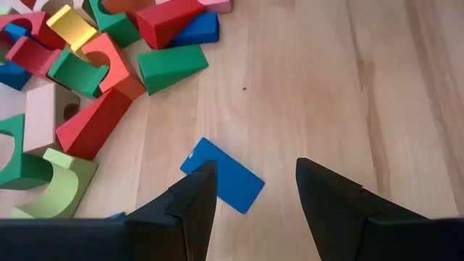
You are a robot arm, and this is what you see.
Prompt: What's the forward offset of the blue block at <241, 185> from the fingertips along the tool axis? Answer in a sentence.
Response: The remaining forward travel before the fingers are even with the blue block at <241, 185> is 57 millimetres.

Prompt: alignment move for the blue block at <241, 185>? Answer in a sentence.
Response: The in-plane displacement between the gripper axis and the blue block at <241, 185> amounts to 5 millimetres left and 43 millimetres down.

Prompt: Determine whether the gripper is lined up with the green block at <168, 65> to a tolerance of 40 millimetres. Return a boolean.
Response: False

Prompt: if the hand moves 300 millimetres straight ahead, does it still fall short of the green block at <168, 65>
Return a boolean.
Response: False

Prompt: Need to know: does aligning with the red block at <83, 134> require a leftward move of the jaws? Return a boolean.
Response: True

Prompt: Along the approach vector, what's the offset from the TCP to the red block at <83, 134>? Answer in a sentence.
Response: Along the gripper's pointing direction, the red block at <83, 134> lies ahead of the fingertips by 85 millimetres.

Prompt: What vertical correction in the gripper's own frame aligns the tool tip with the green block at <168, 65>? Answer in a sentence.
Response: The up/down move of the end effector in its own frame that lines it up with the green block at <168, 65> is 40 millimetres up.

